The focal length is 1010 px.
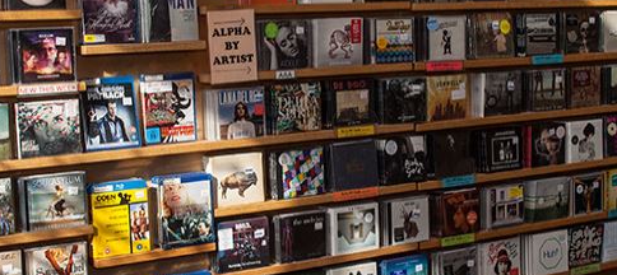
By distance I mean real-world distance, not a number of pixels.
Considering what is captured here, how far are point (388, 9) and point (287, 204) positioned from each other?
2.98 feet

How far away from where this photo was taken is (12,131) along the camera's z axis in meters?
3.53

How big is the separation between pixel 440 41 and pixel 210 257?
1340 millimetres

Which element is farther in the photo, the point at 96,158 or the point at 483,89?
the point at 483,89

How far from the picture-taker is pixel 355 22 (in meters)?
4.08

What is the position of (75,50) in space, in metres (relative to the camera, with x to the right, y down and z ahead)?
(-0.83, -0.31, 3.61)

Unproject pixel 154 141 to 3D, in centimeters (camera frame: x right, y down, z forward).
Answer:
(-57, 2, 376)

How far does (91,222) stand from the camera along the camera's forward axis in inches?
145

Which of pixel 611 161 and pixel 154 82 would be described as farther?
pixel 611 161

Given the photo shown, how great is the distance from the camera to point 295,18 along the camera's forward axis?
404cm

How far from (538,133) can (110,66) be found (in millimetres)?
2000

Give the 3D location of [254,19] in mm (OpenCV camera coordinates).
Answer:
(-208, -454, 3876)

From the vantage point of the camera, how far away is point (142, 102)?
373cm

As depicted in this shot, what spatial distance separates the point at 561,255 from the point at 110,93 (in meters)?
2.28

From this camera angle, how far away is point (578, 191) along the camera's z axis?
4728mm

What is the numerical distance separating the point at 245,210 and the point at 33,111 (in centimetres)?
89

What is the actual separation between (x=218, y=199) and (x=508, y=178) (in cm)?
141

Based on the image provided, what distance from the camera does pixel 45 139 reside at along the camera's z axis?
11.7ft

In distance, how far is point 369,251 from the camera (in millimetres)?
4180

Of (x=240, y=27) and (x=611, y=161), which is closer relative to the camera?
(x=240, y=27)

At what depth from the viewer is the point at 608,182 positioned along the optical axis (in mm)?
4814
